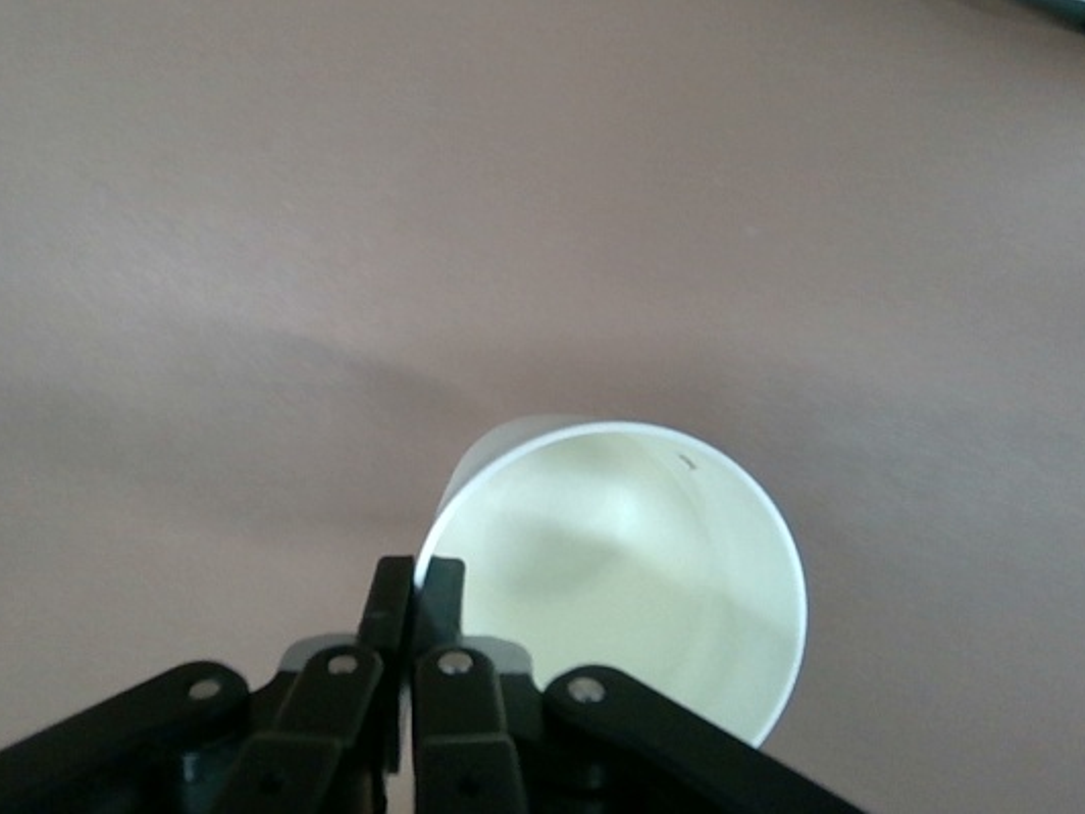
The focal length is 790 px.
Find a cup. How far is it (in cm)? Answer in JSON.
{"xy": [633, 578], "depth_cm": 20.9}
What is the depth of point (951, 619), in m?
0.299
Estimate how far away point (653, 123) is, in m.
0.303
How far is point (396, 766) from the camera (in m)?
0.129
